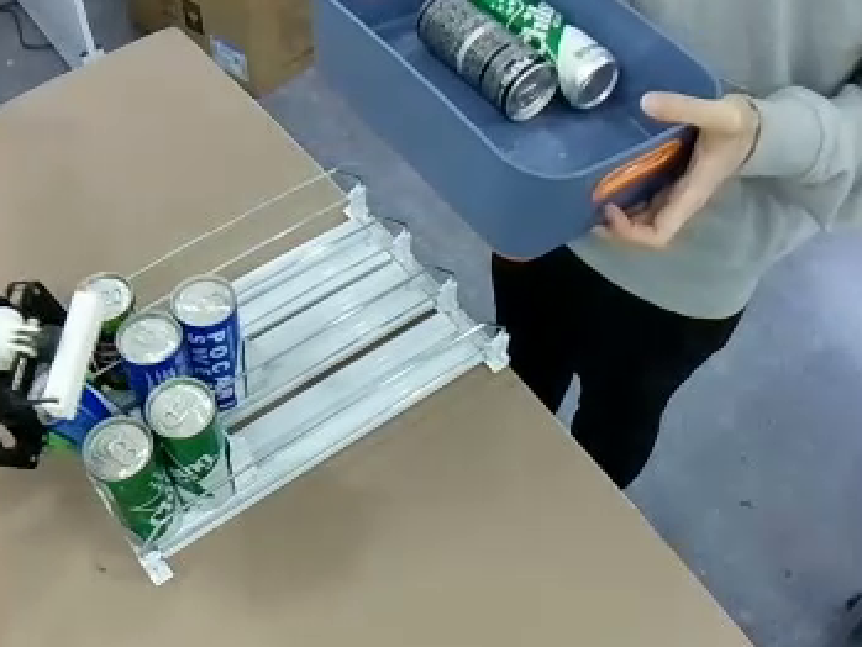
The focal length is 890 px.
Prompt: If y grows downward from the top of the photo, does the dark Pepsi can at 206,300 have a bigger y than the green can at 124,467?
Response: no

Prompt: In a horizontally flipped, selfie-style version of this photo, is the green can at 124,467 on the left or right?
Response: right

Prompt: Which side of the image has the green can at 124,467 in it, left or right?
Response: left

